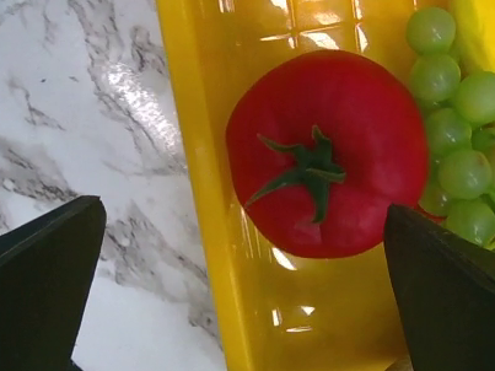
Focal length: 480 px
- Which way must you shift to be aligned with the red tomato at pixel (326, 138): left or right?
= right
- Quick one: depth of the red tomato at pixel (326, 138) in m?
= 0.166
